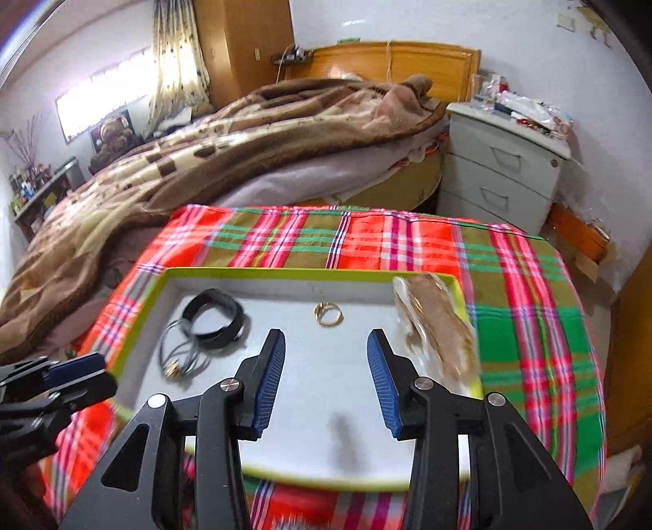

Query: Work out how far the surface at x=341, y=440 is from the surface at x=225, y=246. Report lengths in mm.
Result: The estimated distance from the surface at x=225, y=246 to the surface at x=341, y=440 is 238 mm.
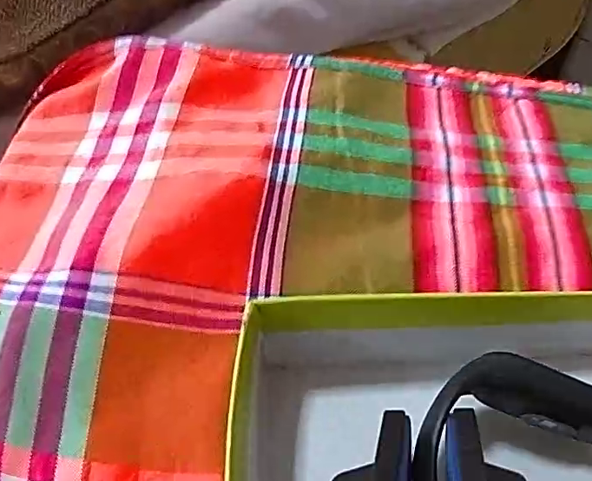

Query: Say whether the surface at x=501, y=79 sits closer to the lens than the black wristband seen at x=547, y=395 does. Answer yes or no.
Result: No.
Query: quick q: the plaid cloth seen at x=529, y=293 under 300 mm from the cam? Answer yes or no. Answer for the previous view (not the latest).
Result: Yes.
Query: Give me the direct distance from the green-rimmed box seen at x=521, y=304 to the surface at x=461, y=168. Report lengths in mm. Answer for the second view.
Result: Between the green-rimmed box seen at x=521, y=304 and the surface at x=461, y=168, the distance is 80 mm.
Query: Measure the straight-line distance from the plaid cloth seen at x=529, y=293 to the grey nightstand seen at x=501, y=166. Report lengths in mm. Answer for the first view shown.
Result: The grey nightstand seen at x=501, y=166 lies at a distance from the plaid cloth seen at x=529, y=293 of about 575 mm.
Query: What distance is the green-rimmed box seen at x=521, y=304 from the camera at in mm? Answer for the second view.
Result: From the lens, the green-rimmed box seen at x=521, y=304 is about 131 mm away.
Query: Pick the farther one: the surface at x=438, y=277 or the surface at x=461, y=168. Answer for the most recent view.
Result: Comparing the surface at x=438, y=277 with the surface at x=461, y=168, the object at greater depth is the surface at x=461, y=168.
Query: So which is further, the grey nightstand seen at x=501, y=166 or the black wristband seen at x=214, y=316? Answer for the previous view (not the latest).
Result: Checking the grey nightstand seen at x=501, y=166 against the black wristband seen at x=214, y=316, the farther from the camera turns out to be the grey nightstand.
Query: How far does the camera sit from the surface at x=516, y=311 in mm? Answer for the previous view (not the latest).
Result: The picture puts the surface at x=516, y=311 at a depth of 185 mm.
